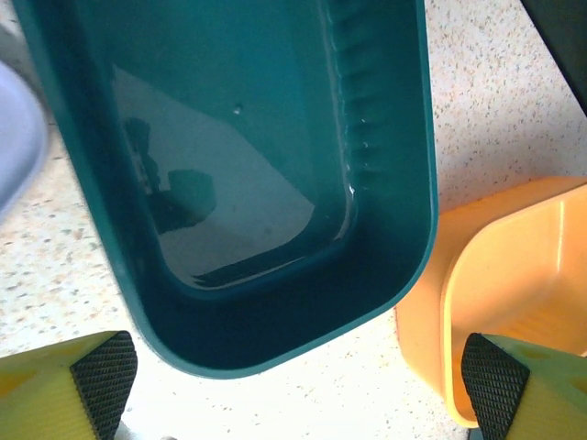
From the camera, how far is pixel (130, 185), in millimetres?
188 millimeters

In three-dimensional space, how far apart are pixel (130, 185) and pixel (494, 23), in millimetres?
297 millimeters

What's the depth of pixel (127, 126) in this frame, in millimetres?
183 millimeters

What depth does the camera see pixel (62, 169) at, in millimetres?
176 millimeters

